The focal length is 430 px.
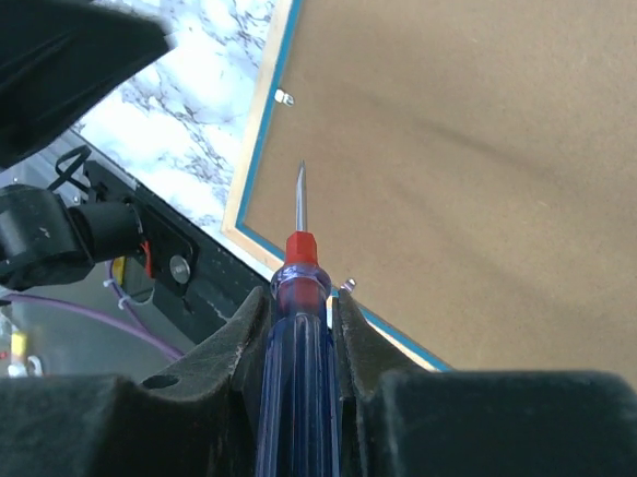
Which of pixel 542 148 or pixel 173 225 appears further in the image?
pixel 173 225

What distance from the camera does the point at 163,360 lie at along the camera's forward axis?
513 millimetres

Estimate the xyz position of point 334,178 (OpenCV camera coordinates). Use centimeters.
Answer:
(1.2, -4.3, 31.1)

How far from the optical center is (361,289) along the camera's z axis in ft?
1.05

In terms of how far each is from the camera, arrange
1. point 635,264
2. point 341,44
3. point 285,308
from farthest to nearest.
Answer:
point 341,44, point 635,264, point 285,308

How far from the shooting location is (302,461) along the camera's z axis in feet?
0.29

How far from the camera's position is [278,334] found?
10.8cm

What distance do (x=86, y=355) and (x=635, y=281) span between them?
0.67m

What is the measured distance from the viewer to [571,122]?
0.22 metres

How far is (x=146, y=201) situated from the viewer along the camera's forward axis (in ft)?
1.52

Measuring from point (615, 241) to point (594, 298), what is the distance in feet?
0.11

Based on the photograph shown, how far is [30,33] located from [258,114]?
0.19 m

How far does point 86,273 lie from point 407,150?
0.33 meters

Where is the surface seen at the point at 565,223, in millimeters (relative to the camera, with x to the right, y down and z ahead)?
(136, -8, 232)

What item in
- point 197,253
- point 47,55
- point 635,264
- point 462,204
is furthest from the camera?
point 197,253

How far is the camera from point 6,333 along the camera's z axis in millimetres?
766

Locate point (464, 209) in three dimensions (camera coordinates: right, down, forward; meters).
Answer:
(0.090, -0.018, 0.262)

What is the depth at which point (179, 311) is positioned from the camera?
470 mm

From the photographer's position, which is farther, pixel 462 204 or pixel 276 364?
pixel 462 204

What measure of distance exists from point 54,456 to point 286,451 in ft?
0.23

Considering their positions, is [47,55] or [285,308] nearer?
[285,308]

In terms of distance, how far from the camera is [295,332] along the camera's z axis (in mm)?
117

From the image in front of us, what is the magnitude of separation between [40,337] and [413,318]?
687mm
